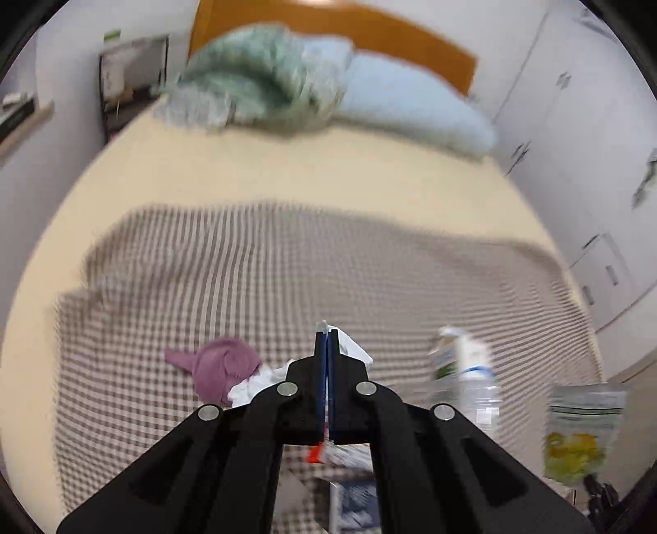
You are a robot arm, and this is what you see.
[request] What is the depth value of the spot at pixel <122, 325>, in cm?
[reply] 24.9 cm or so.
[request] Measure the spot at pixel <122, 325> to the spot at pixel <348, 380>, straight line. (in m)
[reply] ~0.321 m
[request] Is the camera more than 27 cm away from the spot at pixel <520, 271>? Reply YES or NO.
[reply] YES
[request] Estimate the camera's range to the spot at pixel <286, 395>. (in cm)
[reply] Estimated at 7.3 cm.
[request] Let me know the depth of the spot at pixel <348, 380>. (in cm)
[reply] Approximately 8.6 cm.
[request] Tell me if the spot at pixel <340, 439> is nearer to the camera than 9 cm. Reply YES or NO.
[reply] YES
